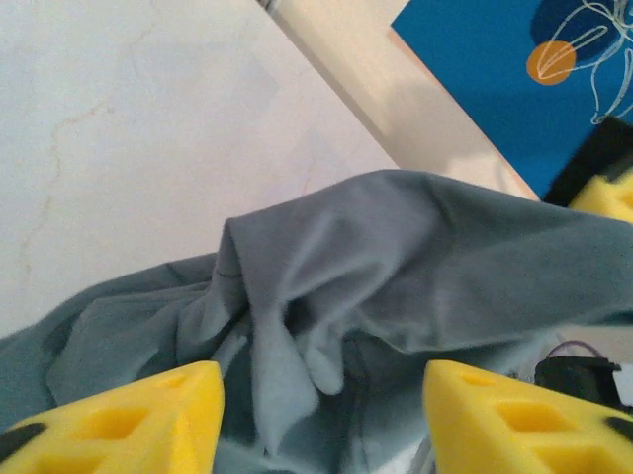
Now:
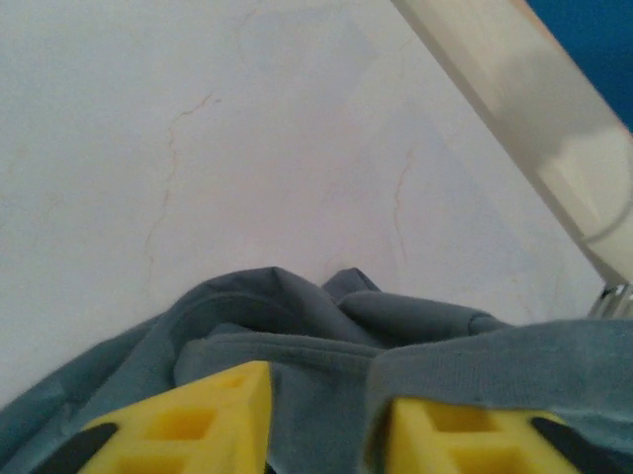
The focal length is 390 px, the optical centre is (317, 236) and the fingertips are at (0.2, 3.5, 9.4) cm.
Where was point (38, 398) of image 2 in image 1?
out of view
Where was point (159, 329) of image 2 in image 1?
[31, 336]
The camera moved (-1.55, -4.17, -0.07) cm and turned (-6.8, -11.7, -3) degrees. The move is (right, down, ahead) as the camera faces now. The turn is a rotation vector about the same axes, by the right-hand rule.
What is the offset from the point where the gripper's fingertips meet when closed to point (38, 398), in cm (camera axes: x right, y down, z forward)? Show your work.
Match in image 1: out of view, so can't triangulate
Estimated depth ≈ 23.9 cm
Right of the camera ≈ -17.3 cm
Down from the camera ≈ 10.1 cm
Offset = (right, down, depth) - fingertips = (-17.3, 10.1, 23.9) - (0.2, 3.5, 9.4) = (-17.5, 6.6, 14.5) cm
If I closed now, would that point be between the fingertips? no
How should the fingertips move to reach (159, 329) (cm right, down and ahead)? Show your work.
Match in image 1: (31, 336)
Lens distortion: small
With the camera's turn undone = (31, 336) rotated by (6.8, 11.7, 3) degrees = (140, 268)
Parallax in y = 268 - 329 = -61 px
Pixels from centre = 268 - 236 = 32 px
Depth = (focal length * move down - pixels from centre * move ahead) / parallax = (390 * (-4.17) - 32 * (-0.07)) / (-61) = (-1626.3 - (-2.24)) / (-61) = -1624.06 / (-61) = 26.6 cm
Right of the camera = (x - centre x) * depth / focal length = (159 - 317) * 26.6 / 390 = -10.8 cm
Down from the camera = (y - centre y) * depth / focal length = (329 - 236) * 26.6 / 390 = 6.3 cm
Offset = (right, down, depth) - fingertips = (-10.8, 6.3, 26.6) - (0.2, 3.5, 9.4) = (-11.0, 2.8, 17.2) cm
If I closed now, would that point be between the fingertips? no
